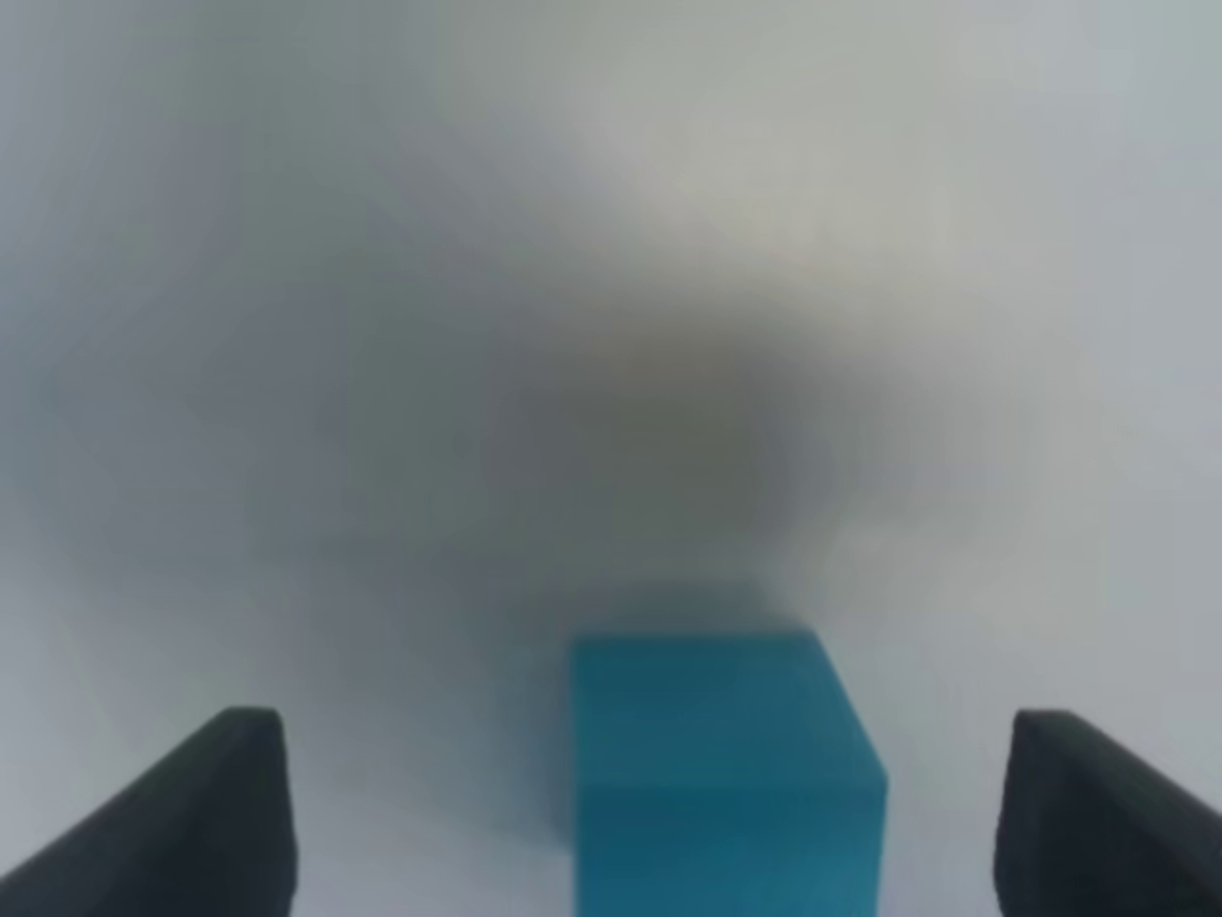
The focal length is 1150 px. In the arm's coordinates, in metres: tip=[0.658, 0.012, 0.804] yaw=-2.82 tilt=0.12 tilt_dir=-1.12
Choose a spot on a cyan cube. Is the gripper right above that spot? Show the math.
Cyan cube: at (673, 807)
Going straight down, the gripper lands at: (648, 578)
Gap right in the picture ≈ 0.003 m
Gap up in the picture ≈ -0.015 m
Picture right, in the arm's axes = (cos(yaw), sin(yaw)) = (cos(-2.82), sin(-2.82)) = (-0.949, -0.316)
Picture up, in the arm's axes = (-sin(yaw), cos(yaw)) = (0.316, -0.949)
Move = gap right · picture right + gap up · picture up = 0.003 · (-0.949, -0.316) + (-0.015) · (0.316, -0.949) = (-0.008, 0.013) m
New position = tip + move = (0.658, 0.012) + (-0.008, 0.013) = (0.650, 0.025) m
Length of the move = √((-0.008)² + 0.013²) = 0.015 m
Lined up (within 0.02 m)? 0.015 < 0.02, so yes
